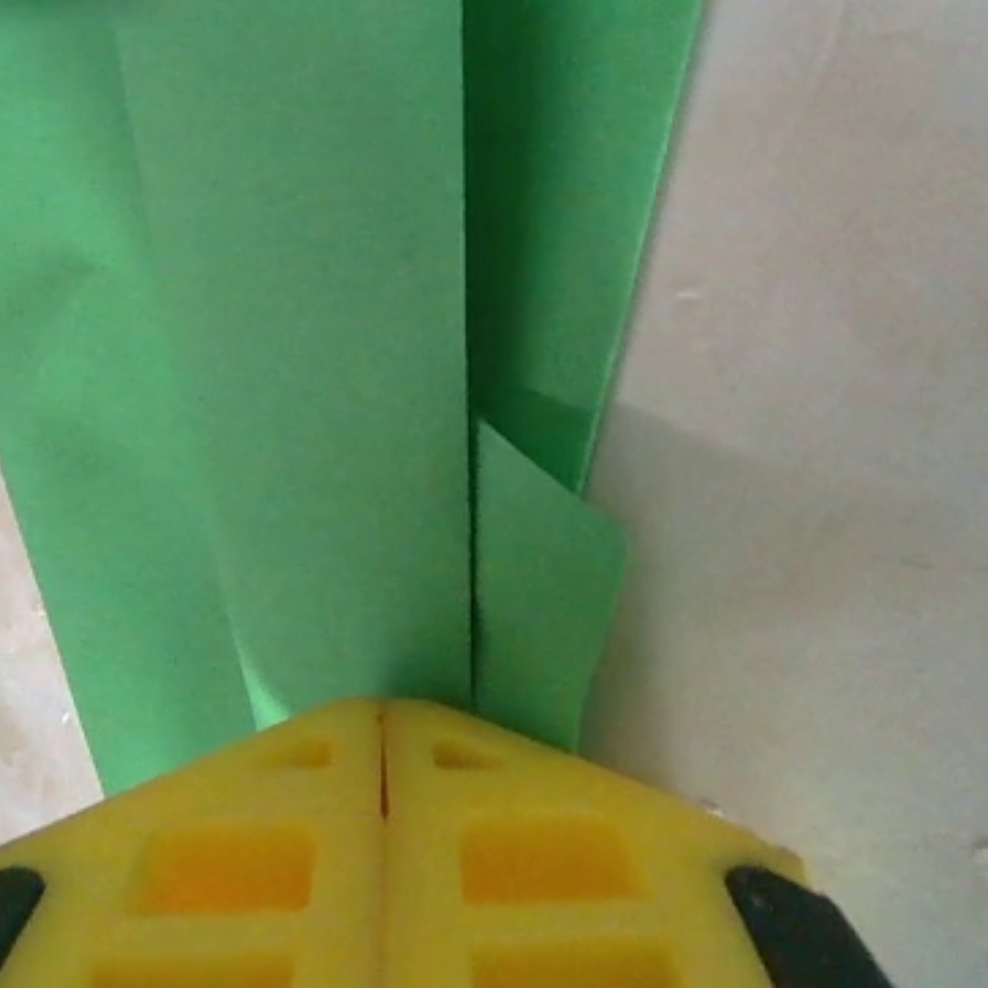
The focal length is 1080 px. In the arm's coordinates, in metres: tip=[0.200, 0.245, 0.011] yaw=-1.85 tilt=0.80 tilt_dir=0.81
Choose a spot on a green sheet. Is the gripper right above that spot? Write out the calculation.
Green sheet: pixel (194, 175)
Where the gripper would land: (405, 742)
Offset right in the image ≈ -0.014 m
Offset up in the image ≈ 0.050 m
Image right, in the arm's axes = (cos(yaw), sin(yaw)) = (cos(-1.85), sin(-1.85)) = (-0.276, -0.961)
Image up, in the arm's axes = (-sin(yaw), cos(yaw)) = (0.961, -0.276)
Move = offset right × image right + offset up × image up = -0.014 × (-0.276, -0.961) + 0.050 × (0.961, -0.276) = (0.052, 0.000) m
New position = tip + move = (0.200, 0.245) + (0.052, 0.000) = (0.252, 0.245) m
Length of the move = √(0.052² + 0.000²) = 0.052 m
Lined up (within 0.02 m)? 0.052 ≥ 0.02, so no
